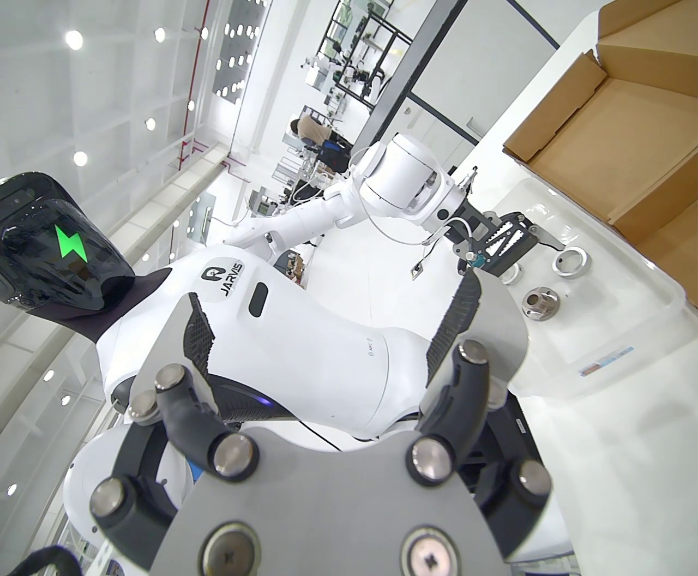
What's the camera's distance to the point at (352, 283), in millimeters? 3106
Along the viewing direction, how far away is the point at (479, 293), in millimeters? 90
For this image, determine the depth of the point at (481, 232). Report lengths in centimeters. 35.2
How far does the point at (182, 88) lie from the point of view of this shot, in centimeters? 416.4
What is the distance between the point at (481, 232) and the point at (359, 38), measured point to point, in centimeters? 450.4
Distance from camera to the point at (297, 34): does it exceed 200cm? Yes
